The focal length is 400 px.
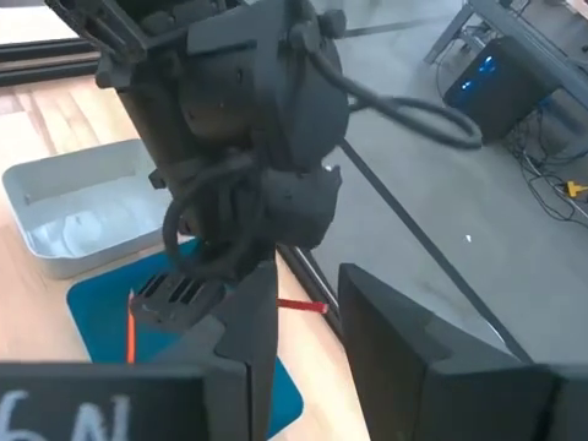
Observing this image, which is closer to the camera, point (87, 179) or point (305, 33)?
point (305, 33)

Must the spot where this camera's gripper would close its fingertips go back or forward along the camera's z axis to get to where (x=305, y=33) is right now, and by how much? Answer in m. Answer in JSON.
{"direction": "forward", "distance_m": 0.064}

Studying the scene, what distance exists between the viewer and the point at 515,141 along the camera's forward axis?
107.88 inches

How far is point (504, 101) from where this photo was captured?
8.379 feet

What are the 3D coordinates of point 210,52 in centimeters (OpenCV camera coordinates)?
(-3.9, -7.9, 18.4)

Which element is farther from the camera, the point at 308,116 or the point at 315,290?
the point at 315,290

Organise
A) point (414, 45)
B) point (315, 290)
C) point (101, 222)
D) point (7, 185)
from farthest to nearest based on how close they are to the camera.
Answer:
point (414, 45) > point (315, 290) > point (101, 222) > point (7, 185)

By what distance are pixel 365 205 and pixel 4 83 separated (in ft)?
5.289

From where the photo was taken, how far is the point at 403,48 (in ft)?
9.924

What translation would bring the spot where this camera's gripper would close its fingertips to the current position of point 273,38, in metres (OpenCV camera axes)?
(-0.013, -0.094, 0.057)

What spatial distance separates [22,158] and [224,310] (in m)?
0.628

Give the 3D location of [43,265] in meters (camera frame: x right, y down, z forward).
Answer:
(-0.295, 0.053, 0.452)

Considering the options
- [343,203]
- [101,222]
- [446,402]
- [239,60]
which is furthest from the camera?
[343,203]

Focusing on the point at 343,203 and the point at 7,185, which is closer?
the point at 7,185

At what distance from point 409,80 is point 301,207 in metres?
2.857

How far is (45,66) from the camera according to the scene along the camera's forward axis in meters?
0.648

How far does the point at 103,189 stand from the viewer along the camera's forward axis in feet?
1.904

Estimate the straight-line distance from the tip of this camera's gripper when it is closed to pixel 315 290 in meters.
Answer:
0.517

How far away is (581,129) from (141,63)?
3.052 m

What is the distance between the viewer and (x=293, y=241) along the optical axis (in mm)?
249

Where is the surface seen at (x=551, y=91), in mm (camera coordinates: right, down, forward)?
(1510, -758, 2394)

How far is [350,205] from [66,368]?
1.942m

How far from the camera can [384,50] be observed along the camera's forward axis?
2.899 meters

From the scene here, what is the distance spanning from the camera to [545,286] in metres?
2.154

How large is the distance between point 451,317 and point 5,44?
1820 millimetres

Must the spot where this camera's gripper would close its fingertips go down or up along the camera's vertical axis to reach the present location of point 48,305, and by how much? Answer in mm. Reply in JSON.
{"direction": "down", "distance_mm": 87}

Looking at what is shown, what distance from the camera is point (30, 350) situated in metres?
0.442
